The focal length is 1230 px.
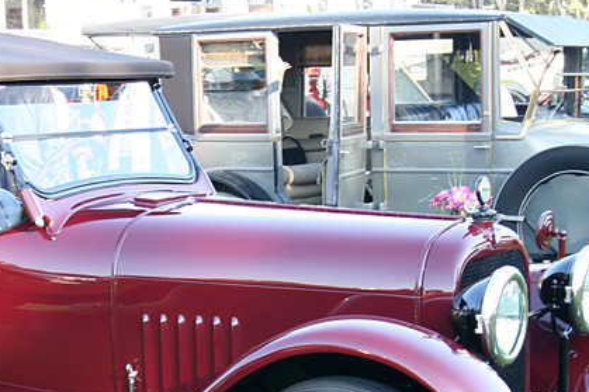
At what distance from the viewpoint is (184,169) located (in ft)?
14.8

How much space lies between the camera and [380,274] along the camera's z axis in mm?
3506

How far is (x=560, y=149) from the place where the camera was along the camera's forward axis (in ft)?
24.6

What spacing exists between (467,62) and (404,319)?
15.7ft

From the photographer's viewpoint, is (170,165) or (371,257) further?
(170,165)

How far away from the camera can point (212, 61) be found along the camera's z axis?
8.47 metres

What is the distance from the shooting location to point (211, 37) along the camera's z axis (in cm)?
840

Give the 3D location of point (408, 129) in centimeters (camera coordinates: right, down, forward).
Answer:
(71, -41, 805)

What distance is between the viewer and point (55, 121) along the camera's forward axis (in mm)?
4195

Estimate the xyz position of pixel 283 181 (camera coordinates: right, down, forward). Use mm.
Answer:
(-80, -93, 8435)

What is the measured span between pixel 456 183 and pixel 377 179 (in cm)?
51

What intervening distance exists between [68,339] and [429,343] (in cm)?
119

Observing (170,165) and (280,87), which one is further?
(280,87)

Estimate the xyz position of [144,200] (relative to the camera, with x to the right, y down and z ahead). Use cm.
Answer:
(-50, 1, 411)

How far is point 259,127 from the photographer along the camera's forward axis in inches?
331

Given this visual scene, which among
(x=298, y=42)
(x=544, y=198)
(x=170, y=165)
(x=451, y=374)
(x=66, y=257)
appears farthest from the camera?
(x=298, y=42)

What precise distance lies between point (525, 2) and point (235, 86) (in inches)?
1802

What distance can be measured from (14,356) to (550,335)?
174 cm

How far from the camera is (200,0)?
19.7 m

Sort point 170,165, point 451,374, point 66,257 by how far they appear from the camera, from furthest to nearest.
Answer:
point 170,165 → point 66,257 → point 451,374

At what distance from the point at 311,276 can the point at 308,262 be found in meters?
0.05

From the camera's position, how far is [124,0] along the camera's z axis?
86.4ft

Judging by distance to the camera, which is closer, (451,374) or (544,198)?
(451,374)
